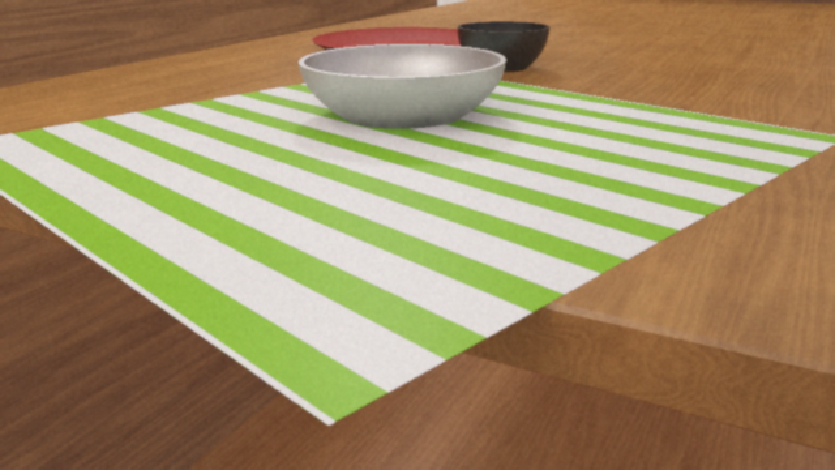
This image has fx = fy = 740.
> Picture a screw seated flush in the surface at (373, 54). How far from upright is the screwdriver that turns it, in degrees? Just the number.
78
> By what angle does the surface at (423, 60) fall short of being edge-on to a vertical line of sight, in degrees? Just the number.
23
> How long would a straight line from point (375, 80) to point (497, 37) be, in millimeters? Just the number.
230
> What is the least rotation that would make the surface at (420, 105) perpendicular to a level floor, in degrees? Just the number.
35
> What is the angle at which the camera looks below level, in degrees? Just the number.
22
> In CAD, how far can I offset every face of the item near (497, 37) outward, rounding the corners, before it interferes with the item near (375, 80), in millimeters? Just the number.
93
